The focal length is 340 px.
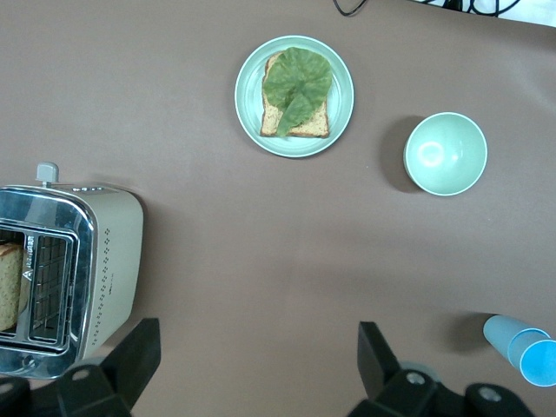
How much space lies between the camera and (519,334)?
0.547 meters

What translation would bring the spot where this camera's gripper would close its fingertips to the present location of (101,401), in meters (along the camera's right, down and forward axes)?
(-0.038, -0.012, -0.075)

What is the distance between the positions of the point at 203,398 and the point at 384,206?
0.493 m

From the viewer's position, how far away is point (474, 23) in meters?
0.583

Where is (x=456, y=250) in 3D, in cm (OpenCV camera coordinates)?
(32.4, 7.1, 61.6)

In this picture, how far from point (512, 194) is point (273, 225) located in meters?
0.441

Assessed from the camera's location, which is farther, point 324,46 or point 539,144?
point 539,144

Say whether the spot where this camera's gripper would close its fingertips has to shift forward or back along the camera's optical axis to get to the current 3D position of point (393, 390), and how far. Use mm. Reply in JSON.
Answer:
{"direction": "back", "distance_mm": 63}

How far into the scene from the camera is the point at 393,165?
60.1 cm

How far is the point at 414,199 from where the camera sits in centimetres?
60.7

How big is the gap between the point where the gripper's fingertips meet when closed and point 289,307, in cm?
47.0

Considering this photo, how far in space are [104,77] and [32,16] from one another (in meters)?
0.153

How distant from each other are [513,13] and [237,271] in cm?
66.4

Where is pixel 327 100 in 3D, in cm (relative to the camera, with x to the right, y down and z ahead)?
(8.0, -19.2, 57.7)

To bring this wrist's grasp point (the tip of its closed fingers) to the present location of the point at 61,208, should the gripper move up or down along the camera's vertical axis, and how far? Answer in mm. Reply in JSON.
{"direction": "up", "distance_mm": 68}

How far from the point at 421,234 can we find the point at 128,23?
63.7 cm

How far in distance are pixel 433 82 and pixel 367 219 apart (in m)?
0.267

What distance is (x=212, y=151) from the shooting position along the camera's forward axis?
0.594m

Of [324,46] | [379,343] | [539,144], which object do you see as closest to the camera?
[379,343]

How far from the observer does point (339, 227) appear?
1.997 ft

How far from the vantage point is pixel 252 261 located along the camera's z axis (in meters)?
0.612

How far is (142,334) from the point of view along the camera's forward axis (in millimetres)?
134

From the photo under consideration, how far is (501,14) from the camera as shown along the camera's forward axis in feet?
1.912

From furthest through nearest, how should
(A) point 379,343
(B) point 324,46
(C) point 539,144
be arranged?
(C) point 539,144 → (B) point 324,46 → (A) point 379,343

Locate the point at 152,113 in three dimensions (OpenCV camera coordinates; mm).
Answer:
(-225, -173, 587)

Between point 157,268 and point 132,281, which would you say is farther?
point 157,268
